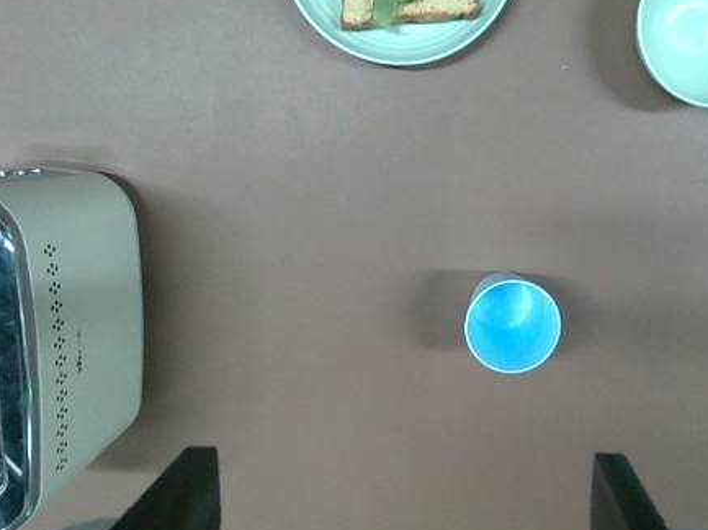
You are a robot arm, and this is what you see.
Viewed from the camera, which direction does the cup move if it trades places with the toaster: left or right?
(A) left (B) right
(A)
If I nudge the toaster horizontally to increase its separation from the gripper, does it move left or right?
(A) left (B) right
(A)
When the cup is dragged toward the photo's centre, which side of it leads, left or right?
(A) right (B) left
(B)
